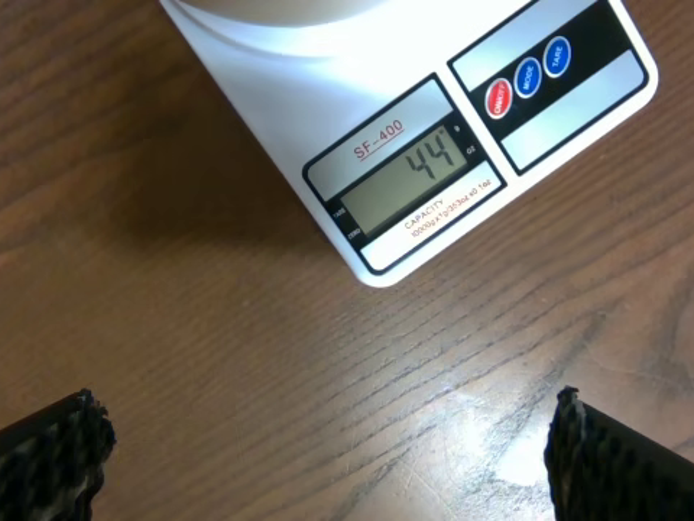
- Should the end effector go left or right so it's aligned with the red button?
- Right
- lateral/vertical alignment correction for the scale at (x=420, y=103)
- 0.036 metres to the right, then 0.046 metres up
- In the wrist image, what vertical offset does the red button have from the end effector's pointing axis?
- 0.049 metres up
